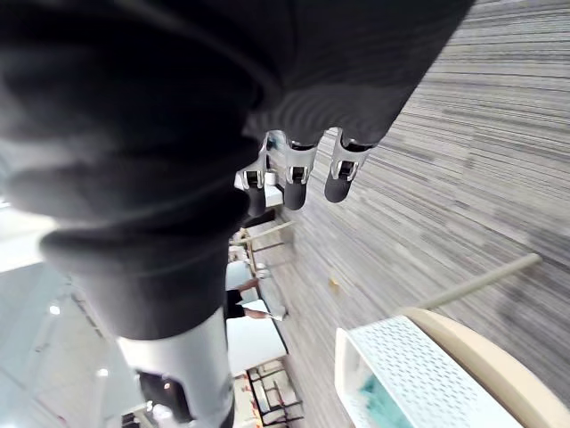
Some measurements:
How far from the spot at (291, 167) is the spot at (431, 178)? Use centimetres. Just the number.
93
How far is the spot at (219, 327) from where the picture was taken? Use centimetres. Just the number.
6
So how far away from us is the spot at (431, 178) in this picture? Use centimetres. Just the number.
91
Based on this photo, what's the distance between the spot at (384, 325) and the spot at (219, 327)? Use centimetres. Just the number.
51
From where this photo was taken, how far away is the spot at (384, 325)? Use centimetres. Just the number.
50
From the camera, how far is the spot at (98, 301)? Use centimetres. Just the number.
5
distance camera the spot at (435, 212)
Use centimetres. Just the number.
94
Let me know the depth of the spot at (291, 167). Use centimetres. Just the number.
15
